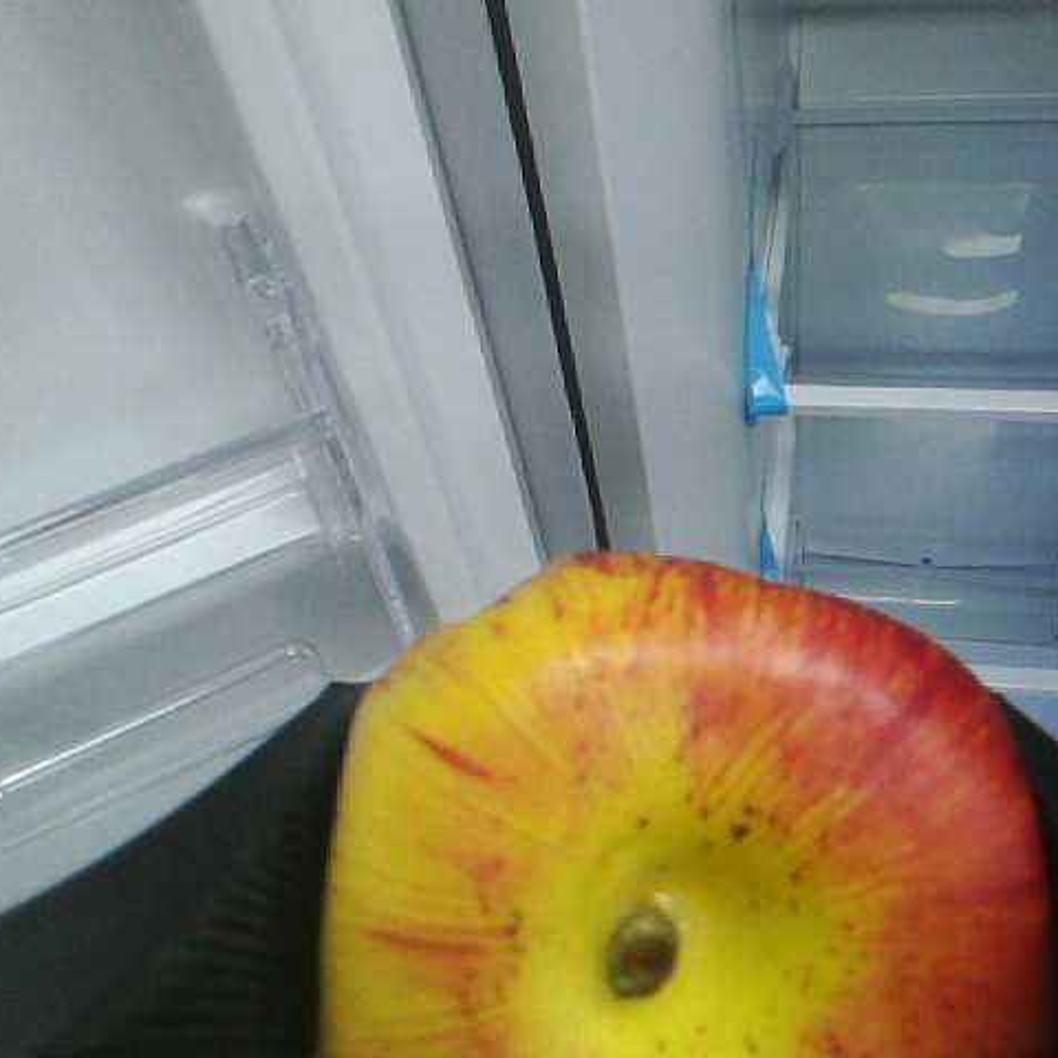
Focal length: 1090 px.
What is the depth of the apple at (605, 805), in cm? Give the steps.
Physical size ≈ 5.6 cm
Edges: (338, 805), (1032, 805)
Size in pixels = 1032 − 338 = 694 px
Distance from the camera = focal length × physical size ÷ size in pixels = 1090 × 5.6 ÷ 694 = 8.8 cm
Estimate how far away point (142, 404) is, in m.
0.298
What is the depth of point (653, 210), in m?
0.393
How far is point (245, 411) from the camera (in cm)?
31.1
